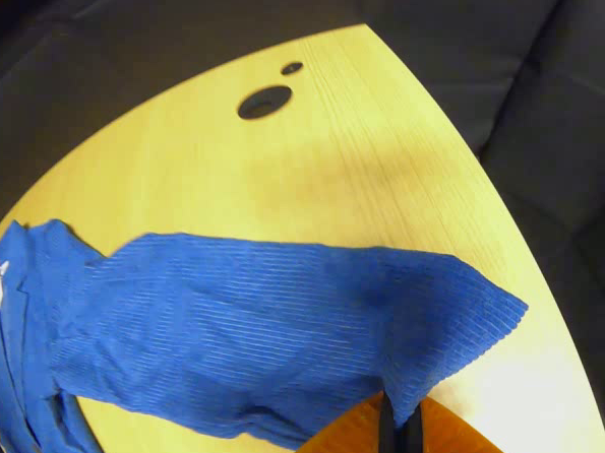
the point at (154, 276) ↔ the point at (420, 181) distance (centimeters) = 20
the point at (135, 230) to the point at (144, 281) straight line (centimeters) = 8
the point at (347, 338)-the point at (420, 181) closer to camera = point at (347, 338)
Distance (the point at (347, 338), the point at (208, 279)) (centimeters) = 10
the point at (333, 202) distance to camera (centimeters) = 21
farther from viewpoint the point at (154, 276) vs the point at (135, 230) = point at (135, 230)
